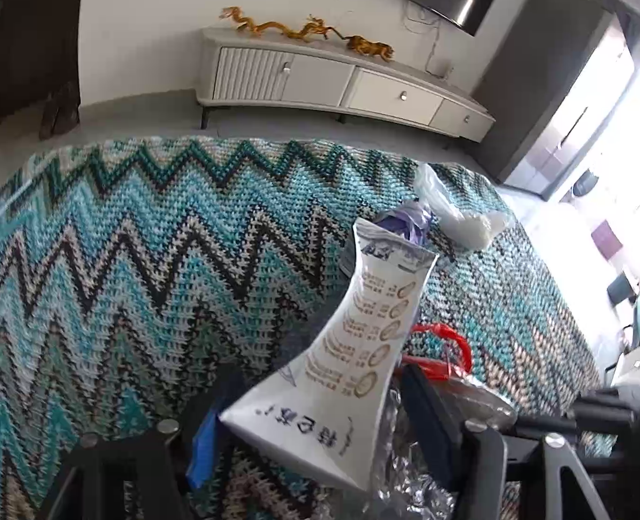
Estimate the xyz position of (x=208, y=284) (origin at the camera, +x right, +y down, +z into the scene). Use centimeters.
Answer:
(-5.8, 1.2, 14.4)

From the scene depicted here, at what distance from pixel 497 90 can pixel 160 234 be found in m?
2.265

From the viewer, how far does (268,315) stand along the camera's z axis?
145 millimetres

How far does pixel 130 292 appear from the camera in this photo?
0.127 metres

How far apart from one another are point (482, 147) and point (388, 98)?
0.951 meters

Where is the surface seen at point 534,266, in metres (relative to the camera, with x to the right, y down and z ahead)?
(0.244, 0.000, 0.269)

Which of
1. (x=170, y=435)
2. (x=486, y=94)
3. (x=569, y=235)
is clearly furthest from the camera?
(x=569, y=235)

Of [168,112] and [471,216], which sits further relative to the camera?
[168,112]

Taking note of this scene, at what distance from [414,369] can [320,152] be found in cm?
19.8

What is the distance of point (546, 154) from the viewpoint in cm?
156.8

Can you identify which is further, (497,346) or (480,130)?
(480,130)

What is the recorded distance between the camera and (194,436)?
6.4cm

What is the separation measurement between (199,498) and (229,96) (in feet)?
4.010

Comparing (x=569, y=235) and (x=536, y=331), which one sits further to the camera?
(x=569, y=235)

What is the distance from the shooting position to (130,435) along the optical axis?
0.087 meters

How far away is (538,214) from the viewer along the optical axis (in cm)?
178.2

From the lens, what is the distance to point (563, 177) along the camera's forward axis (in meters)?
1.901

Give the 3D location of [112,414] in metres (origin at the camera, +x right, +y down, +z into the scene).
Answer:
(-0.091, 0.063, 0.089)

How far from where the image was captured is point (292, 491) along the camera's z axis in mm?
94

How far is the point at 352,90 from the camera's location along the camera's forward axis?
3.873 feet

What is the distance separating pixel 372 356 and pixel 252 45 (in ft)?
3.781

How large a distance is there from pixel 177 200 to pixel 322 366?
0.460 ft

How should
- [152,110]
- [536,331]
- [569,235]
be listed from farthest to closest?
[569,235] > [152,110] > [536,331]
